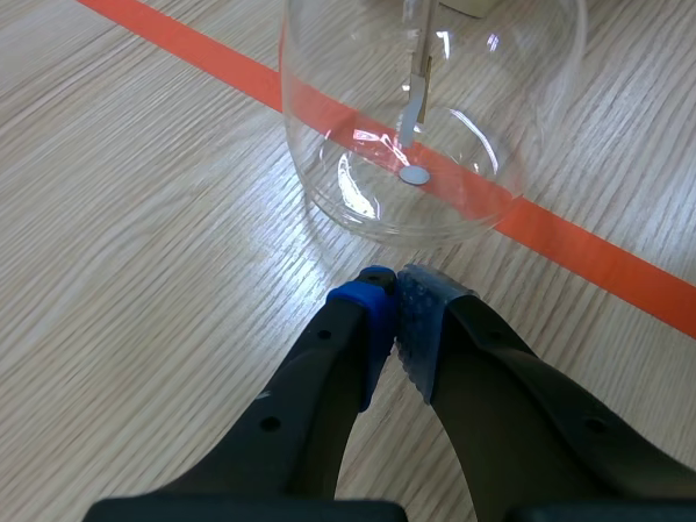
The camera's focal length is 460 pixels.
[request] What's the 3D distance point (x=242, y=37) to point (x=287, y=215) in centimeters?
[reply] 11.4 cm or so.
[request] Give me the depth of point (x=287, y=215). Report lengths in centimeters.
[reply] Roughly 18.1 cm.
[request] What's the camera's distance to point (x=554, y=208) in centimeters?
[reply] Depth: 17.9 cm.
